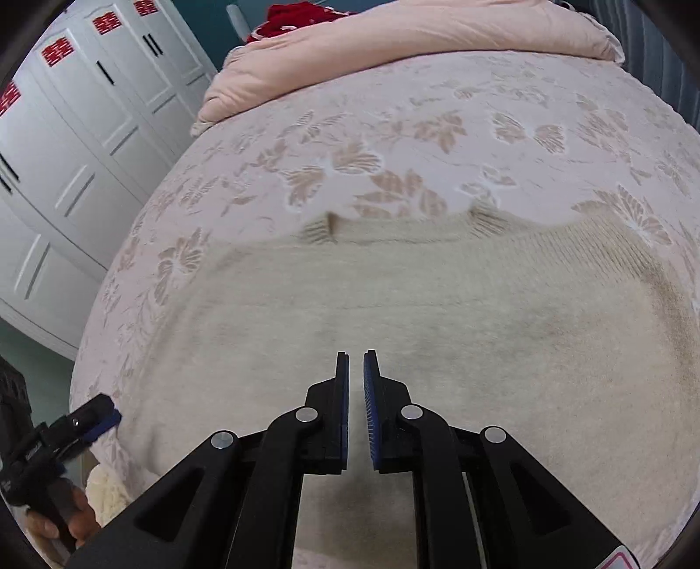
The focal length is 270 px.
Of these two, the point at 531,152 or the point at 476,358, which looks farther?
the point at 531,152

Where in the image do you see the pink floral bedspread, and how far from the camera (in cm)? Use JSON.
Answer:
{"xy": [393, 145], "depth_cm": 32.1}

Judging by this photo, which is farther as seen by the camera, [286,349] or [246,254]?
[246,254]

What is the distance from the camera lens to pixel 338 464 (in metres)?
0.066

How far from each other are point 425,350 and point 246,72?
3.266 ft

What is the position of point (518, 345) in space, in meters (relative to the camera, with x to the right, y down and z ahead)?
(0.106, 0.033, 0.147)

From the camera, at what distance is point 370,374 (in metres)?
0.105

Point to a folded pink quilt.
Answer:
(393,47)

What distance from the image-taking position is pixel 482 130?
0.949 feet

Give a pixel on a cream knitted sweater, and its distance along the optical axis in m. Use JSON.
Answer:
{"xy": [437, 315], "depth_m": 0.175}

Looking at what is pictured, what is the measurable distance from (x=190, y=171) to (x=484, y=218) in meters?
0.697

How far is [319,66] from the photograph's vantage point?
1.908 feet

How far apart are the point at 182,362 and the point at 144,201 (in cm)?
137.4

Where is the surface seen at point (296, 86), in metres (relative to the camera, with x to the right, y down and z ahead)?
(-0.168, -0.637, 0.639)

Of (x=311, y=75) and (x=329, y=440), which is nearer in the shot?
(x=329, y=440)

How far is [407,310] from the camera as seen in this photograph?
0.602ft

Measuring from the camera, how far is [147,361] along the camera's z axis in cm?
23.2

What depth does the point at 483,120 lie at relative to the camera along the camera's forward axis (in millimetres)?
301

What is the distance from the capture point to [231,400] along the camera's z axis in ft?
0.586
